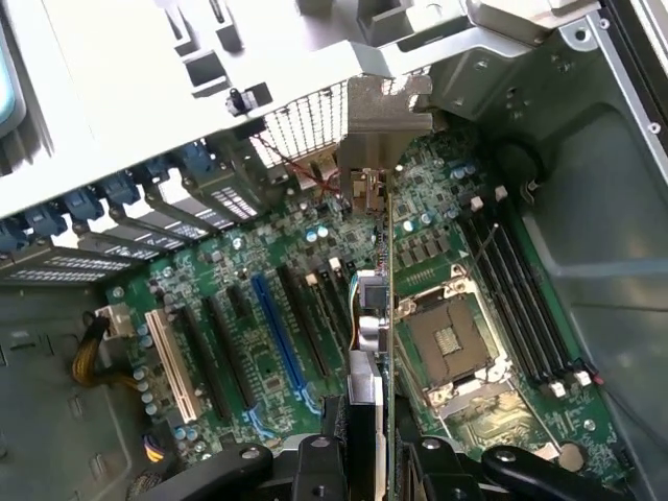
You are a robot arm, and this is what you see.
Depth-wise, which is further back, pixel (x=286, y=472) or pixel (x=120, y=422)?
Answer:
pixel (x=120, y=422)
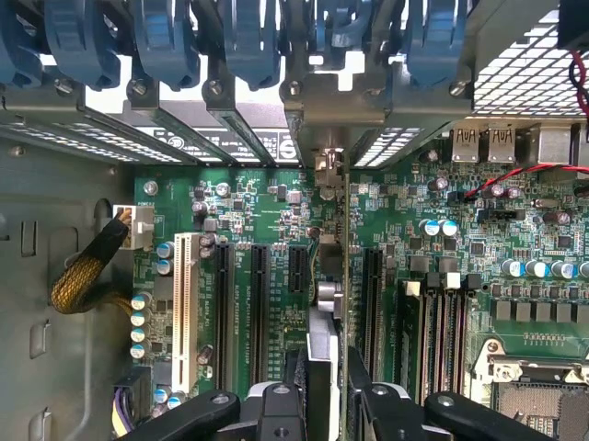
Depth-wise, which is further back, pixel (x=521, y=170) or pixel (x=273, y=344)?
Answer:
pixel (x=273, y=344)
